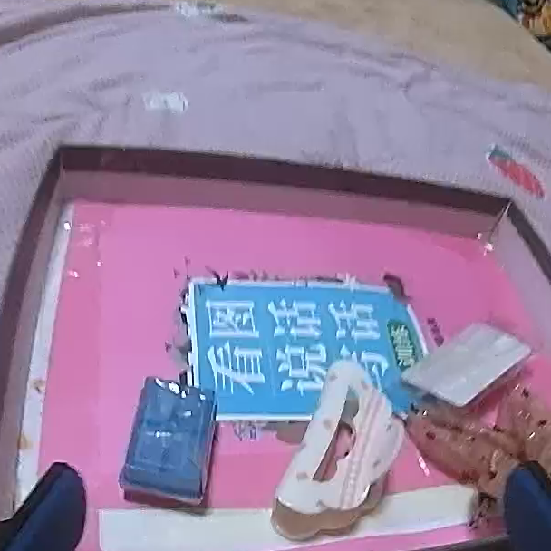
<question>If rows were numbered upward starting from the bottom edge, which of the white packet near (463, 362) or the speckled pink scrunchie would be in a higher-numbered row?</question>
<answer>The white packet.</answer>
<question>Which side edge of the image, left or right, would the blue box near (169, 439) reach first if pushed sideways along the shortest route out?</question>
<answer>Left.</answer>
